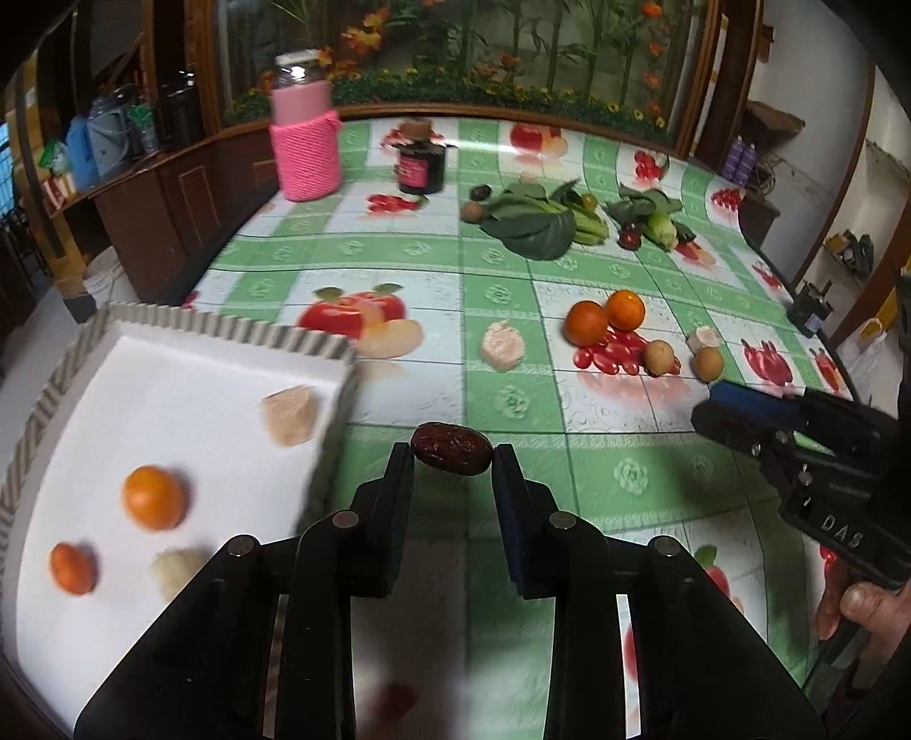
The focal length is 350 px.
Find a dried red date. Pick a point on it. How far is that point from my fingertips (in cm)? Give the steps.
Where the fingertips would meet: pixel (450, 463), depth ≈ 13.1 cm
Dried red date: pixel (451, 456), depth ≈ 11.5 cm
Ahead = object depth - fingertip depth = 11.5 - 13.1 = -1.6 cm
Right of the fingertips ≈ 0.0 cm
Down from the fingertips ≈ -0.7 cm
Distance = √(ahead² + right² + down²) = √((-1.6)² + 0.0² + (-0.7)²) = 1.7 cm
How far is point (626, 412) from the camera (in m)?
0.20
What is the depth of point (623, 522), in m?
0.16
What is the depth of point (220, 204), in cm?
103.7
